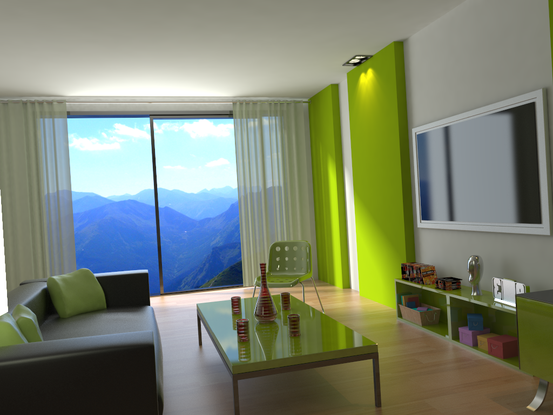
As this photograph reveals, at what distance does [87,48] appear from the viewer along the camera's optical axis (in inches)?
169

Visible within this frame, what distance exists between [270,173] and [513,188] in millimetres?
3815

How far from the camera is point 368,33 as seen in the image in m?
4.35

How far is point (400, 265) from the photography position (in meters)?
4.73

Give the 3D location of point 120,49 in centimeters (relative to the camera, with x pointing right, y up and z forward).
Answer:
(-143, 144, 438)

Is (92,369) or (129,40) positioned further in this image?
(129,40)

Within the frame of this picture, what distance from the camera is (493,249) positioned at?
360 cm

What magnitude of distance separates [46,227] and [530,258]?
5308mm

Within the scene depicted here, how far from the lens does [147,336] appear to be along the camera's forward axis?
2.00 metres

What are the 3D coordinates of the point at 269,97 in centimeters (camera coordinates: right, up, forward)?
(-9, 154, 672)

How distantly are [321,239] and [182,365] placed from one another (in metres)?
3.60

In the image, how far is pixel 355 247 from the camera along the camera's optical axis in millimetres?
5954

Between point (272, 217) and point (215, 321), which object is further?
point (272, 217)

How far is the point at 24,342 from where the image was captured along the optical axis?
2.06m

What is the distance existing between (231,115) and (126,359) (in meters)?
5.22

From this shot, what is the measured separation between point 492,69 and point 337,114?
2.79 metres

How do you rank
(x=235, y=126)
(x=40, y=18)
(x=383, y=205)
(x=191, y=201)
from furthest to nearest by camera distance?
(x=191, y=201)
(x=235, y=126)
(x=383, y=205)
(x=40, y=18)

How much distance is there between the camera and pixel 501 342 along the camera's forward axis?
319 centimetres

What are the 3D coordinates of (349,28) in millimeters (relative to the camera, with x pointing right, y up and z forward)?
(635, 1564, 4184)

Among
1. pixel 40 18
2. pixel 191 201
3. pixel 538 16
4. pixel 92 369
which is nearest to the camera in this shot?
pixel 92 369

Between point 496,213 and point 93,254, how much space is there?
10437 mm

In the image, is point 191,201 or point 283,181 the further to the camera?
point 191,201

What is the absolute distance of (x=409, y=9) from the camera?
3.85 meters
